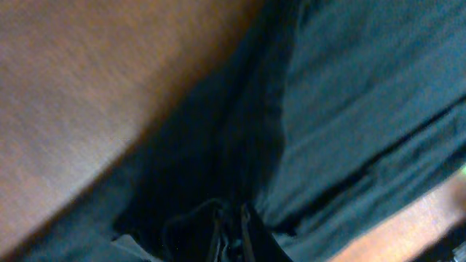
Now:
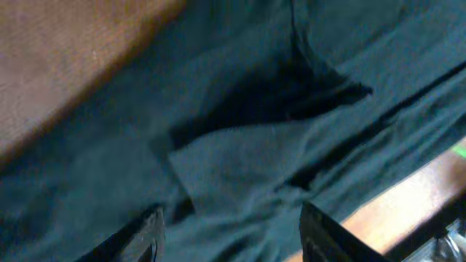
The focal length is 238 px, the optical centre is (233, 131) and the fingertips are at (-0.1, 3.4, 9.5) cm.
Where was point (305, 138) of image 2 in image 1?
[283, 196]
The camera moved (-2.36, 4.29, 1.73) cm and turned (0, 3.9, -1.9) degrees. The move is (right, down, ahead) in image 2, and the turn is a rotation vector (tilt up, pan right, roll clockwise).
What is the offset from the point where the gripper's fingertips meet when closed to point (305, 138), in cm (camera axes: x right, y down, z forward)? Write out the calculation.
Same point in image 1: (283, 196)
Lens distortion: small
Without the rotation = (283, 196) rotated by (0, -3.9, 1.9) degrees = (264, 197)
Parallax in y = 197 - 138 = 59 px
Pixels from centre = 197 - 131 = 66 px
Depth = (focal length * move down - pixels from centre * move ahead) / parallax = (238 * 4.29 - 66 * 1.73) / 59 = (1021.02 - 114.18) / 59 = 906.84 / 59 = 15.4 cm
Right of the camera = (x - centre x) * depth / focal length = (305 - 233) * 15.4 / 238 = 4.7 cm
Down from the camera = (y - centre y) * depth / focal length = (138 - 131) * 15.4 / 238 = 0.5 cm
Offset = (right, down, depth) - fingertips = (4.7, 0.5, 15.4) - (-0.1, 3.4, 9.5) = (4.8, -2.9, 5.9) cm
Between the fingers? no
